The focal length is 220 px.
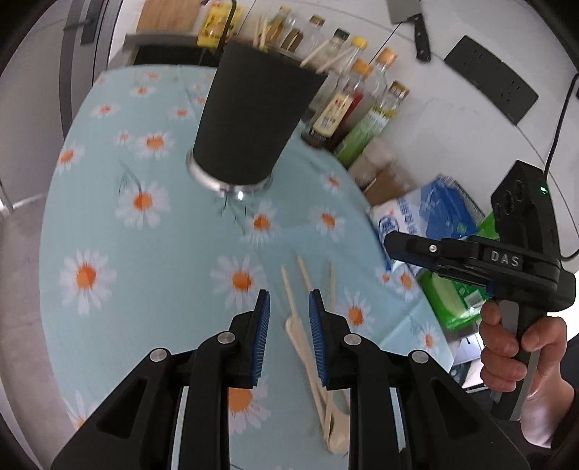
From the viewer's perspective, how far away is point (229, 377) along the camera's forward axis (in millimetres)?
64

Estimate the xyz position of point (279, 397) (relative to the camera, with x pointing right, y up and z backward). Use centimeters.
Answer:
(-1.0, -13.2, -15.5)

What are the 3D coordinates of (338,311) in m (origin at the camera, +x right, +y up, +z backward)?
(0.051, -0.076, -0.231)

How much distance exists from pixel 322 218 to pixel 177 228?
187mm

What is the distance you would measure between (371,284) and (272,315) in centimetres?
14.8

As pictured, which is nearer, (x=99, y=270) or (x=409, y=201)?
(x=99, y=270)

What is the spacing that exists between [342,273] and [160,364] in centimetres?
23.3

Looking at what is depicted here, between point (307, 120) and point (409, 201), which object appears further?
point (307, 120)

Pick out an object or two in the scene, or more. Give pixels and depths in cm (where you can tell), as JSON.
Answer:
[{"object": "daisy-print tabletop", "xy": [109, 224], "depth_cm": 16.2}, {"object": "bottles", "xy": [362, 98]}, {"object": "black cup", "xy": [253, 123], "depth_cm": 18.6}, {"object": "pale wooden spoon", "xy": [308, 356], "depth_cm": 18.6}]

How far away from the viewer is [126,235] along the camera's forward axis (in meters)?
0.17

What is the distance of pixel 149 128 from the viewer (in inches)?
9.81

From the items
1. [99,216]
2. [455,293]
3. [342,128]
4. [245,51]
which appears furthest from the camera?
[342,128]

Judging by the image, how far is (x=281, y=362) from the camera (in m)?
0.17

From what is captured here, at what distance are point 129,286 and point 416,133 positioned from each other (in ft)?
1.56

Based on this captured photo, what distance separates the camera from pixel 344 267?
27.1 centimetres

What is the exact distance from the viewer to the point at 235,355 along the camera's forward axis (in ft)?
0.24

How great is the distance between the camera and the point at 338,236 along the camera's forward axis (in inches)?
11.70

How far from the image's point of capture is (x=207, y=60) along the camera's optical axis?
63.5 centimetres
